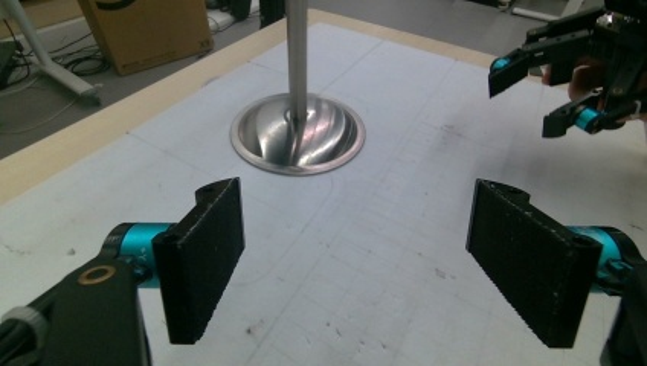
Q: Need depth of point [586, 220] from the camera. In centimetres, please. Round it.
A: About 30 centimetres
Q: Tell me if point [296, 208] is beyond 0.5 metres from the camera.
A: No
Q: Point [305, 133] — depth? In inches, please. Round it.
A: About 14 inches
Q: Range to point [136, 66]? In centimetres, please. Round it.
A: About 165 centimetres
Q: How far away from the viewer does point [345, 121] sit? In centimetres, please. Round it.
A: About 38 centimetres
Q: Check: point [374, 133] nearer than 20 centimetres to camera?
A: No
